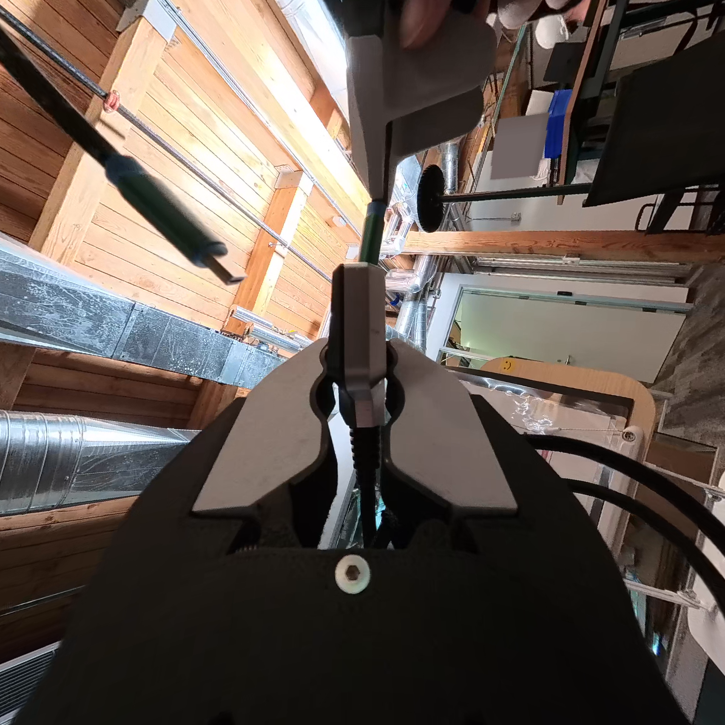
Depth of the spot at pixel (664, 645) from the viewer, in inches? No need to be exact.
Somewhere near 77 in.
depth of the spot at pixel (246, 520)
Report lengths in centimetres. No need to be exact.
Estimated at 6 cm.
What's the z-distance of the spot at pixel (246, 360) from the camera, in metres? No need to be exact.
Depth: 2.24 m.
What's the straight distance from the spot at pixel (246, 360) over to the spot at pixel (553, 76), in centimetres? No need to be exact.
I'd say 285 cm.
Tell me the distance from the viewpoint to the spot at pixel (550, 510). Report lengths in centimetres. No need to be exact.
That's 6 cm.
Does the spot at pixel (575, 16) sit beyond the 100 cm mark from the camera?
yes
